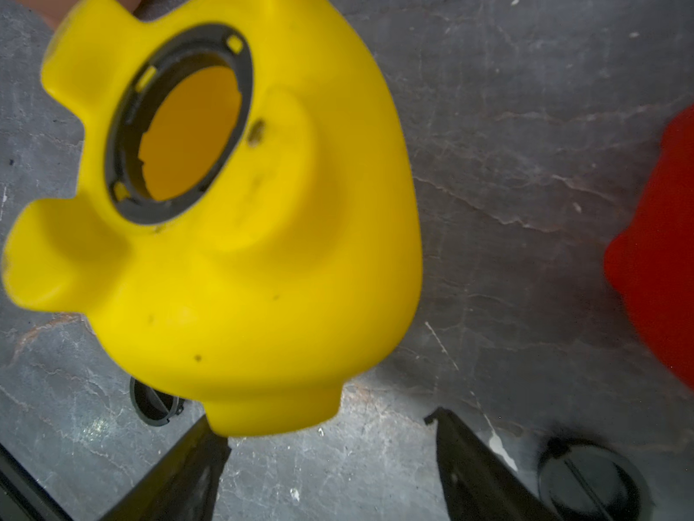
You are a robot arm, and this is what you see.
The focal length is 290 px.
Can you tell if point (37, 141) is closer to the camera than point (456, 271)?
Nope.

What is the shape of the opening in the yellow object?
Round

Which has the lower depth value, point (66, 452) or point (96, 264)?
Point (96, 264).

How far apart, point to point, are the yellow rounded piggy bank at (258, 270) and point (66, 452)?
About 26.3 cm.

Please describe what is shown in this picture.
A hollow yellow plastic object with stubby protrusions and a dark-rimmed opening is seen above a grey, marked surface, with a red object at the right edge, dark round pieces lying nearby and two dark gripper fingers at the bottom.

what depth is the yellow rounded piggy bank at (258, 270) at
About 4.7 cm.

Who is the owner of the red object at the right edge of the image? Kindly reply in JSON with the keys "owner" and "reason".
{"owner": null, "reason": "The owner cannot be determined from the photo."}

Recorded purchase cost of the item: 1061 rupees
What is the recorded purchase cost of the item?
1061 rupees

